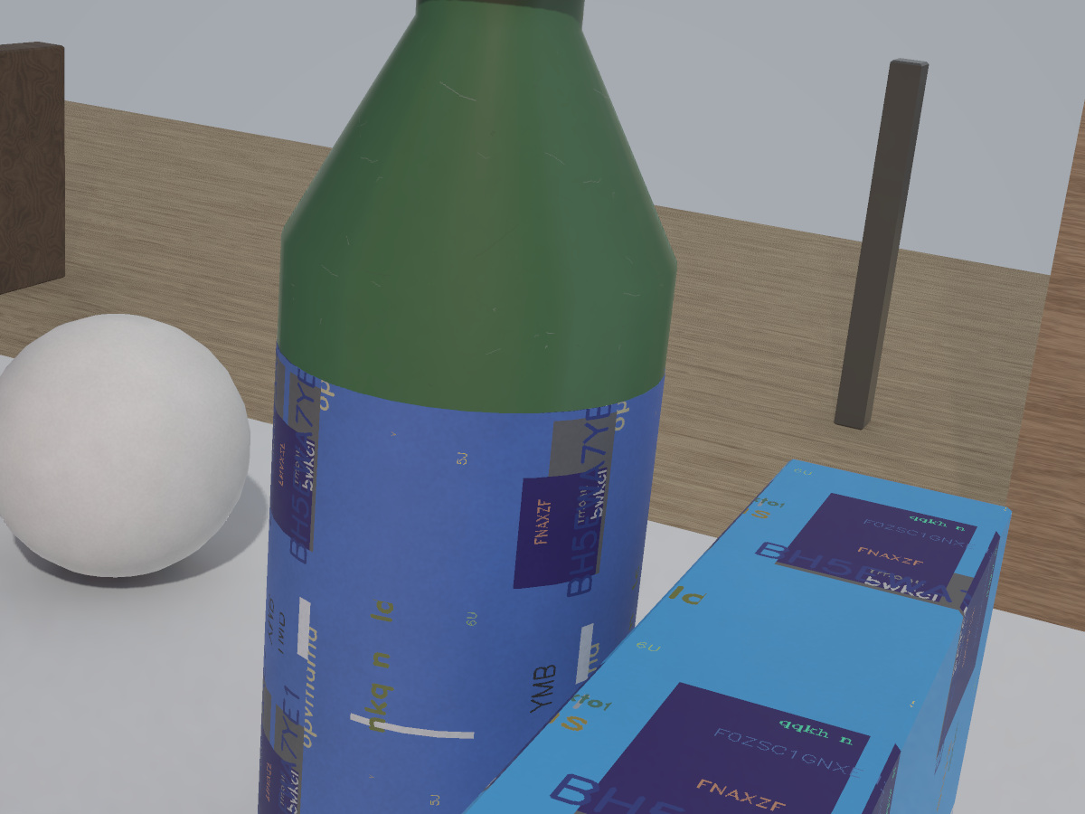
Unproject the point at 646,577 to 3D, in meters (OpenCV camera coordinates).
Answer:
(0.029, 0.047, 0.447)

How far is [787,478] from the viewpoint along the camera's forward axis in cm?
26.8

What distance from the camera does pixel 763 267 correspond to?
171.97 inches

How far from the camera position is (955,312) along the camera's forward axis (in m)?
4.08

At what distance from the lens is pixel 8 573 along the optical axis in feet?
1.35

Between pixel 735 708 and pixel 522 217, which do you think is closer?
pixel 735 708

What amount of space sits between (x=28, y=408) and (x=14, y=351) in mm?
2871

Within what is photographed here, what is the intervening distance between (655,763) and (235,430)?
9.62 inches

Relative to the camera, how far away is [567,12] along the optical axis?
0.799 ft

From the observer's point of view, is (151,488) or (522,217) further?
(151,488)

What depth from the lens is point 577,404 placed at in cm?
24.3

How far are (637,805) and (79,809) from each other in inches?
7.18

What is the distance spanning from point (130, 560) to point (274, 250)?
372.1 cm

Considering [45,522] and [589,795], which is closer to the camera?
[589,795]

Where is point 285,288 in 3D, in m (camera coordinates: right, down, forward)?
(-0.040, -0.018, 0.253)

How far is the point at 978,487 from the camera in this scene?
287.8cm

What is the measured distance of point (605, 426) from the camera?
0.25 meters
